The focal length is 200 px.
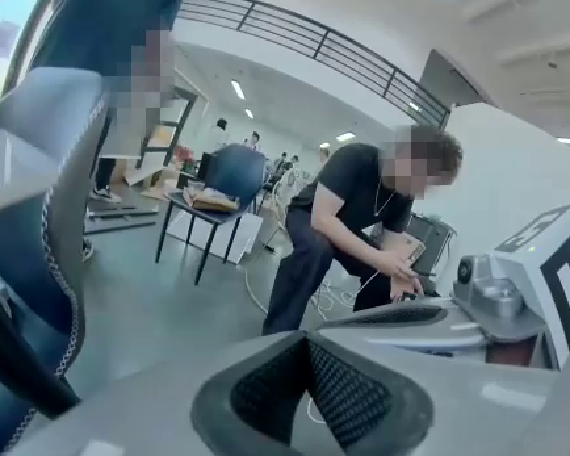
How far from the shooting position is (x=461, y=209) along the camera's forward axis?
2256 millimetres

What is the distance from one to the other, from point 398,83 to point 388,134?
1032 millimetres

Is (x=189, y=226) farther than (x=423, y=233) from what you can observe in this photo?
No

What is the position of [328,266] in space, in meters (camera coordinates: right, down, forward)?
(0.160, 0.140, 0.702)

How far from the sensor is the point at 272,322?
0.757 m

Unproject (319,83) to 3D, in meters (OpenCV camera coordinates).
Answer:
(0.542, -2.427, 2.869)

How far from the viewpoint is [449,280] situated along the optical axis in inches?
81.13

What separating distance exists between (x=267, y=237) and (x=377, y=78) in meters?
3.502

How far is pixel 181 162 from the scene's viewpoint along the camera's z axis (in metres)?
4.872

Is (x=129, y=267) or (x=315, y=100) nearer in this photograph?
(x=129, y=267)

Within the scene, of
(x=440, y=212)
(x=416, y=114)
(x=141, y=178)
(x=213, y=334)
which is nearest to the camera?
(x=213, y=334)

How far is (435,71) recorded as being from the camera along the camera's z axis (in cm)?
296.8

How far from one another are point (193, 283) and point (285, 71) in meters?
3.408

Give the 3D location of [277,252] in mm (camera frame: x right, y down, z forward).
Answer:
(-71, 240, 1892)

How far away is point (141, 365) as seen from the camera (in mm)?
542

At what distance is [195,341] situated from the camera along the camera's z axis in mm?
746

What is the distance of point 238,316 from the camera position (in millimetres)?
983

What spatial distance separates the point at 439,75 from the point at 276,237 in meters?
4.951

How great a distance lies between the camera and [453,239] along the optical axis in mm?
2204

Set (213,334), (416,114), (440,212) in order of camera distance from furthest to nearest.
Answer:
(416,114) → (440,212) → (213,334)

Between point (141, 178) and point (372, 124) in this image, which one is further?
point (372, 124)

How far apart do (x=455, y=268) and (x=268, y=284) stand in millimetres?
2461

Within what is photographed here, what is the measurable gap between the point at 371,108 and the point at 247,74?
2469 mm
